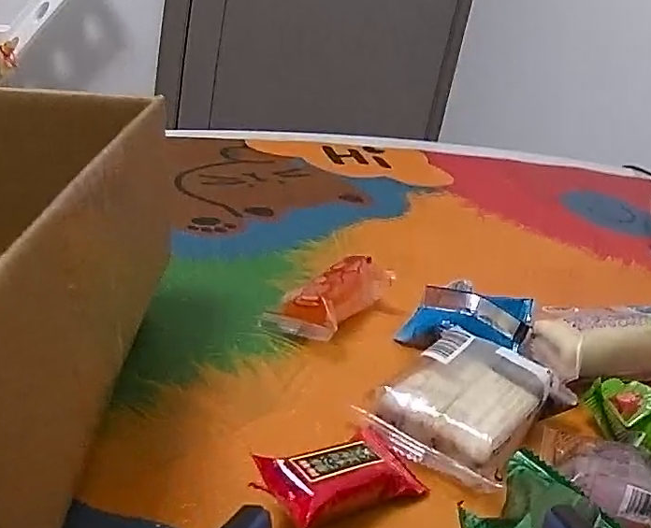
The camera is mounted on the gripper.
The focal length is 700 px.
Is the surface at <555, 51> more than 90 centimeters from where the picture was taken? yes
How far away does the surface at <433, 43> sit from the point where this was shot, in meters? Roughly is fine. 2.05 meters
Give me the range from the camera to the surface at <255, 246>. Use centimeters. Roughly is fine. 40 centimeters
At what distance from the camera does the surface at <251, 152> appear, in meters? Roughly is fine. 0.54 meters
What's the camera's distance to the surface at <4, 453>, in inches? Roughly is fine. 6 inches
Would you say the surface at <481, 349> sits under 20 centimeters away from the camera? no
